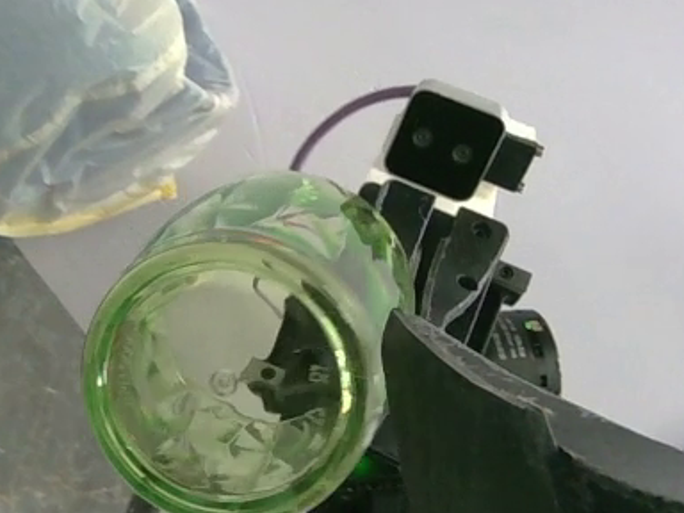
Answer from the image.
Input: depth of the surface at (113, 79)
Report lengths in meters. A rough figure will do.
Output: About 0.47 m.
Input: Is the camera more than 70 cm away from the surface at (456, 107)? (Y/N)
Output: N.
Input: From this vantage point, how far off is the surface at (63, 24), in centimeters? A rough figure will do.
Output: About 44 cm.
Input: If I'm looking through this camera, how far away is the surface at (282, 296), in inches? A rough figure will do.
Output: About 6 in.
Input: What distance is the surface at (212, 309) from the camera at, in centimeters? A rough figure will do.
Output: About 16 cm.
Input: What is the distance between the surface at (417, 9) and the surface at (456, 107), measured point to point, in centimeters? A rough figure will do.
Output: About 40 cm.
